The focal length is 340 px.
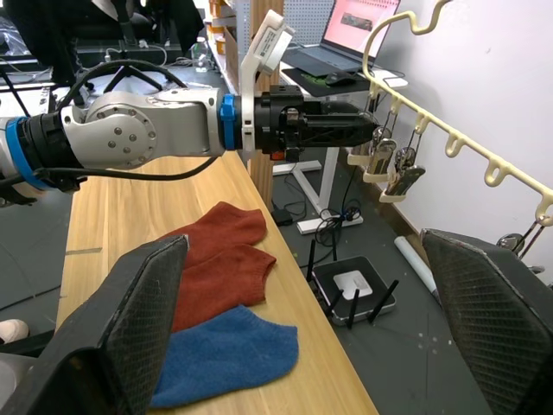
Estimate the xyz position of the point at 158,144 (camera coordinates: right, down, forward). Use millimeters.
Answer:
(-102, -53, 292)

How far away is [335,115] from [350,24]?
121.3cm

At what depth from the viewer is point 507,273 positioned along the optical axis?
7.1 centimetres

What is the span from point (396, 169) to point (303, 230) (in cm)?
110.3

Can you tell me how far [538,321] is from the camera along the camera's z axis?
6.1 cm

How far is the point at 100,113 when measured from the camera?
0.267 m

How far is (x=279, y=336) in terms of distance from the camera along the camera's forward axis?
371 mm

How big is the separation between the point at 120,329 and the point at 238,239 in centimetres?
42.8

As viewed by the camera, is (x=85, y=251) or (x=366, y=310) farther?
(x=366, y=310)

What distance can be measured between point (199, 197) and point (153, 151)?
0.280m

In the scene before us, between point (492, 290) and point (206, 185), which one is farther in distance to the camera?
point (206, 185)

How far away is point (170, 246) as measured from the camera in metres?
0.091

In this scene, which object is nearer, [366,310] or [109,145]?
[109,145]

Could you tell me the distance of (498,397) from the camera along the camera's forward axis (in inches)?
2.80

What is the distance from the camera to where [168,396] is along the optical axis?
312mm

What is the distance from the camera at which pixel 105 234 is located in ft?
1.585

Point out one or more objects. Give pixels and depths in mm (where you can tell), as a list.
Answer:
- hanger [450, 137]
- rust-red socks [216, 259]: 451 mm

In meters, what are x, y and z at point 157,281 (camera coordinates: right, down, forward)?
(-0.028, 0.018, 0.080)
